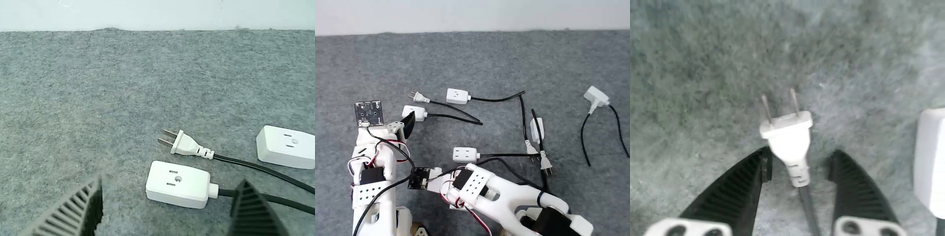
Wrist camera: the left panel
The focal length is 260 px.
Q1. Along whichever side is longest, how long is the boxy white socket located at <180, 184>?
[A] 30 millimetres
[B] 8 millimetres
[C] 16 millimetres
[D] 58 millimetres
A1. D

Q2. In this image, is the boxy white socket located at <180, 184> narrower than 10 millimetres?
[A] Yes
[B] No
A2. B

